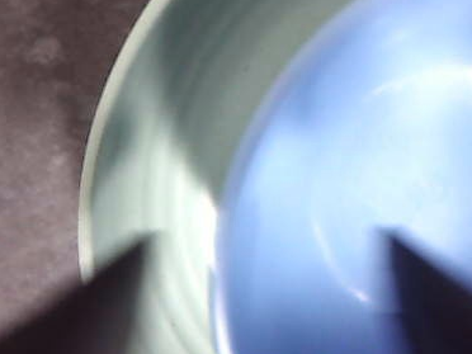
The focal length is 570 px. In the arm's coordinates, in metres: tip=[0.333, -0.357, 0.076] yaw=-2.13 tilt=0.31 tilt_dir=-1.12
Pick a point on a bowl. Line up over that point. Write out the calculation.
Bowl: pixel (449, 183)
Going straight down, the gripper lands at: (260, 217)
Offset right in the image ≈ 0.062 m
Offset up in the image ≈ 0.000 m
Image right, in the arm's axes = (cos(yaw), sin(yaw)) = (cos(-2.13), sin(-2.13)) = (-0.531, -0.848)
Image up, in the arm's axes = (-sin(yaw), cos(yaw)) = (0.848, -0.531)
Move = offset right * image right + offset up * image up = 0.062 * (-0.531, -0.848) + 0.000 * (0.848, -0.531) = (-0.033, -0.053) m
Target = tip + move = (0.333, -0.357) + (-0.033, -0.053) = (0.300, -0.410) m
Distance to move = sqrt((-0.033)^2 + (-0.053)^2) = 0.062 m
Lined up before the move (within 0.02 m)? 0.062 >= 0.02, so no
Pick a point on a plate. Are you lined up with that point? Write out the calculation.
Plate: pixel (171, 118)
Going straight down, the gripper lands at: (260, 217)
Offset right in the image ≈ -0.021 m
Offset up in the image ≈ 0.024 m
Image right, in the arm's axes = (cos(yaw), sin(yaw)) = (cos(-2.13), sin(-2.13)) = (-0.531, -0.848)
Image up, in the arm's axes = (-sin(yaw), cos(yaw)) = (0.848, -0.531)
Move = offset right * image right + offset up * image up = -0.021 * (-0.531, -0.848) + 0.024 * (0.848, -0.531) = (0.032, 0.005) m
Target = tip + move = (0.333, -0.357) + (0.032, 0.005) = (0.365, -0.352) m
Distance to move = sqrt(0.032^2 + 0.005^2) = 0.032 m
Lined up (within 0.02 m)? 0.032 >= 0.02, so no
